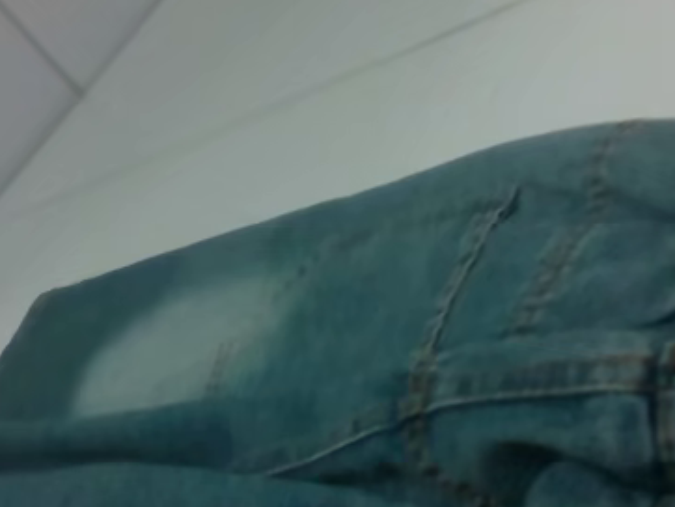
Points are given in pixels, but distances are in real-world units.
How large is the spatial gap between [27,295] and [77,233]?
0.196 ft

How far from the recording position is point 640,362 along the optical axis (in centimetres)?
29.1

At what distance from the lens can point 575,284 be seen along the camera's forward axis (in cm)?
34.7

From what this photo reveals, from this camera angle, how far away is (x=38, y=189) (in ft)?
3.175

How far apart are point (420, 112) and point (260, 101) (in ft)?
0.670

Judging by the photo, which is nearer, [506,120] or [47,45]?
[506,120]

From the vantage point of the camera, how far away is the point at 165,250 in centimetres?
64.9

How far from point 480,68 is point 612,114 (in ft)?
0.396

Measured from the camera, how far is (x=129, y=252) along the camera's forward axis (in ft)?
2.266

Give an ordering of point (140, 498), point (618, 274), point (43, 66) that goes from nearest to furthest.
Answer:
1. point (618, 274)
2. point (140, 498)
3. point (43, 66)

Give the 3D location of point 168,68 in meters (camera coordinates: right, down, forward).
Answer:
(-0.146, -0.160, 0.980)

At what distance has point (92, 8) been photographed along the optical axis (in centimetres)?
115.2

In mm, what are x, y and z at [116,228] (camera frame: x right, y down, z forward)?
(-146, -17, 742)

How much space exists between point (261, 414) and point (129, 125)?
1.871ft

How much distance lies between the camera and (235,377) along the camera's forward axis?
0.474 metres

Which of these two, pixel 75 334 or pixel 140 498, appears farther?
pixel 75 334

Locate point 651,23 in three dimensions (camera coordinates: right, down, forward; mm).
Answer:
(125, -92, 471)

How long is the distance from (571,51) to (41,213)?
52.6 cm

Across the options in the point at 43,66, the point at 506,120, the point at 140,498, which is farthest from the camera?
the point at 43,66

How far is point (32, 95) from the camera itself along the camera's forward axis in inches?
43.10

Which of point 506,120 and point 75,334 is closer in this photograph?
point 506,120

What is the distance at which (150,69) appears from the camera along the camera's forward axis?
1018 millimetres

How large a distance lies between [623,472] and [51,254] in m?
0.594
